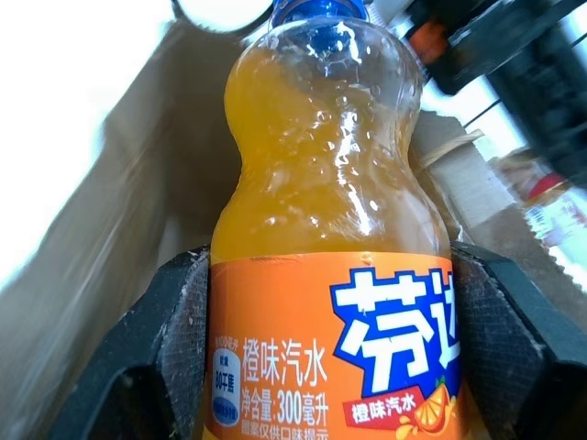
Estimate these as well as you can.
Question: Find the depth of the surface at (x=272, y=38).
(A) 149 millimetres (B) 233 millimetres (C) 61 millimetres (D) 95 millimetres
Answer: (D)

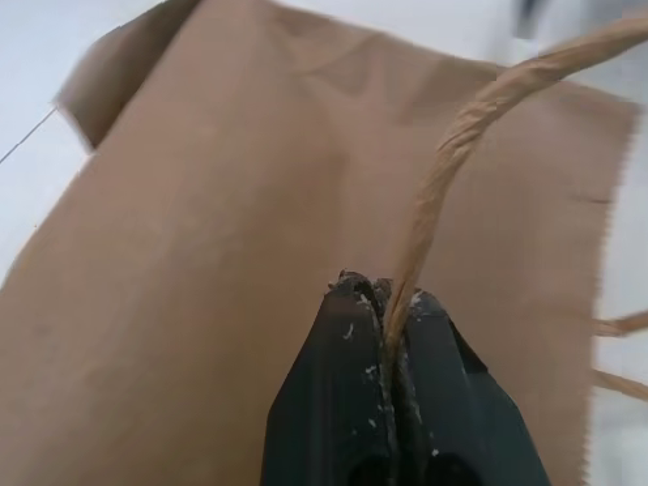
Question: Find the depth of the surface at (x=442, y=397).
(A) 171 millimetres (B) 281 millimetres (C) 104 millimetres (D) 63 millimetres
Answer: (D)

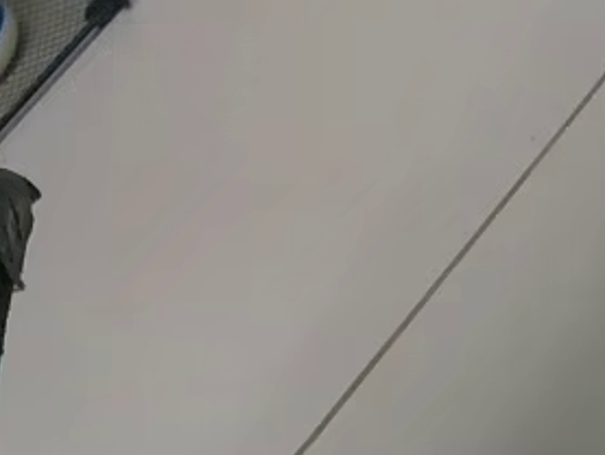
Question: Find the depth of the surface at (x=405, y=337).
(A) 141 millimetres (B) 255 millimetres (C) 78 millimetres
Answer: (B)

